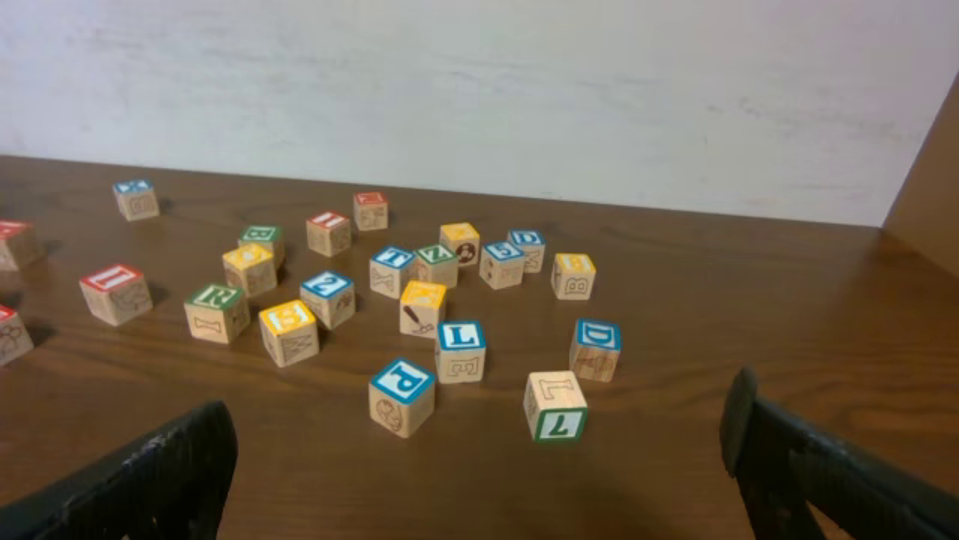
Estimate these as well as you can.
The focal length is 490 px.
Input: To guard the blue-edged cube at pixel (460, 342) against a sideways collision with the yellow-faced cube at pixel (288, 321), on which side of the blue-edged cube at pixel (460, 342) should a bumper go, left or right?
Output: left
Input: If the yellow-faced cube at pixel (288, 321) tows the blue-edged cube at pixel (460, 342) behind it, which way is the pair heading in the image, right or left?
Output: left
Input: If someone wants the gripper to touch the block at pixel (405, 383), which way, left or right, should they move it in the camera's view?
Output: left
